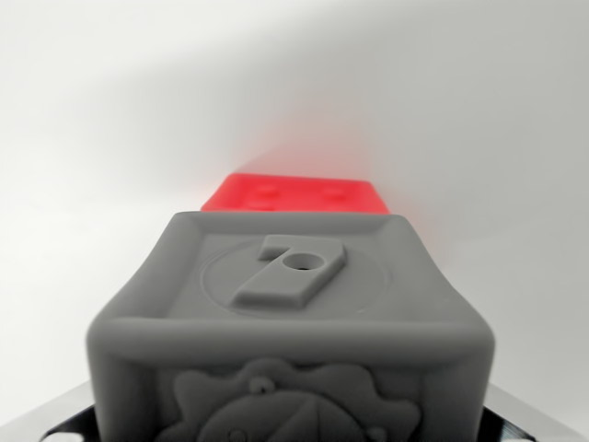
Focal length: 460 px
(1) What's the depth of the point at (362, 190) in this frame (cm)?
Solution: 16.7 centimetres
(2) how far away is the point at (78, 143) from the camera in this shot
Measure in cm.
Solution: 17.1 centimetres
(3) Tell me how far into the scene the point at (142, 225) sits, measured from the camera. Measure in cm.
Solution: 18.1 centimetres
